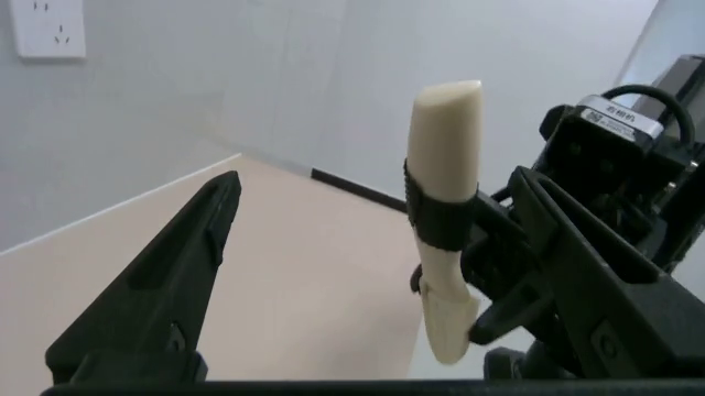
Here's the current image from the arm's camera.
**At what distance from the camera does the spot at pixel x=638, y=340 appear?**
0.073m.

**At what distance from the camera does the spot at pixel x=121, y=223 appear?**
0.662m.

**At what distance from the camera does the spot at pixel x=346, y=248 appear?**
0.778m.

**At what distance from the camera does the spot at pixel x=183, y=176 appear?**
0.874m.

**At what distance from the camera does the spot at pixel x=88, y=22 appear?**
0.555m.

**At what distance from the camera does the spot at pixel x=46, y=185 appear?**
0.565m.

